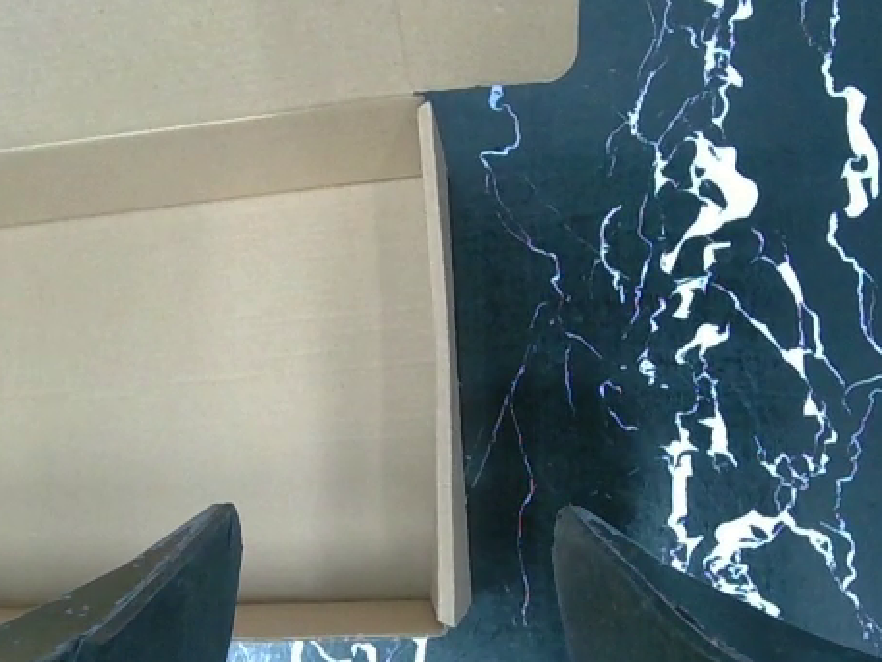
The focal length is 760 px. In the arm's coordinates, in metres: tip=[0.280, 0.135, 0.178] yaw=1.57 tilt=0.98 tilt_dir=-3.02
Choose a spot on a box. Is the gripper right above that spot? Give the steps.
Box: pixel (122, 271)
Where the gripper would land: (457, 513)
Error right in the picture ≈ -0.157 m
Error up in the picture ≈ 0.108 m
Picture right, in the arm's axes = (cos(yaw), sin(yaw)) = (cos(1.57), sin(1.57)) = (0.001, 1.000)
Picture up, in the arm's axes = (-sin(yaw), cos(yaw)) = (-1.000, 0.001)
Move = error right × picture right + error up × picture up = -0.157 × (0.001, 1.000) + 0.108 × (-1.000, 0.001) = (-0.108, -0.157) m
New position = tip + move = (0.280, 0.135) + (-0.108, -0.157) = (0.172, -0.022) m
Length of the move = √((-0.108)² + (-0.157)²) = 0.191 m
Lined up (within 0.02 m)? 0.191 ≥ 0.02, so no
